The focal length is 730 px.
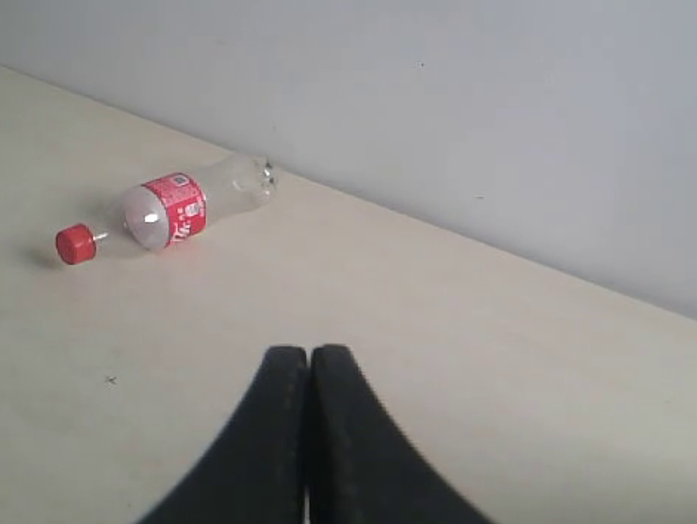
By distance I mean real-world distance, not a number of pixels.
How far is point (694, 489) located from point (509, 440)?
0.129 metres

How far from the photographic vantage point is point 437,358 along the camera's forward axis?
0.606 meters

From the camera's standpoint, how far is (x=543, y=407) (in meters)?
0.583

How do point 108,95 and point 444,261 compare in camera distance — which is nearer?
point 444,261

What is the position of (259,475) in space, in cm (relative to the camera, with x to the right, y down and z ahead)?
(-1.0, 2.3, 8.0)

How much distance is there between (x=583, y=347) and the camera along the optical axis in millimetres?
656

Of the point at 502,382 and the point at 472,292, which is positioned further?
the point at 472,292

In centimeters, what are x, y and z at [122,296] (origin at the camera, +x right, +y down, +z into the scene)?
(-18.6, 2.9, 59.4)

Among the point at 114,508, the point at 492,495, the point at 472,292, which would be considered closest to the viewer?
the point at 114,508

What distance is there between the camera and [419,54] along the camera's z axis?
0.701 metres

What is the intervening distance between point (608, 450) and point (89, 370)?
0.378m

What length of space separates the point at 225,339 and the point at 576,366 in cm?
29.2

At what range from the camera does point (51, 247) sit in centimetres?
62.9

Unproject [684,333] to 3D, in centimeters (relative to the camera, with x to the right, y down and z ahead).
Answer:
(30.5, 6.4, 70.0)

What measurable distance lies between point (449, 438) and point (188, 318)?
219 millimetres

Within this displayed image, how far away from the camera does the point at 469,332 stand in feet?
2.112

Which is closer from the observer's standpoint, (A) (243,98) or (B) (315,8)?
(B) (315,8)

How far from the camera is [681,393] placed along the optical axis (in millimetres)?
629

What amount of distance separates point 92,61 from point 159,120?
110 mm

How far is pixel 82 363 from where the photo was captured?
0.526 metres

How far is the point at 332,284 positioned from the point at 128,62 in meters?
0.400

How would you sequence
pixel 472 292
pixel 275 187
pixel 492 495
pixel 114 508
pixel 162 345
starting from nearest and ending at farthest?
pixel 114 508 → pixel 492 495 → pixel 162 345 → pixel 472 292 → pixel 275 187

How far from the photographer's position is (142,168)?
0.770 metres
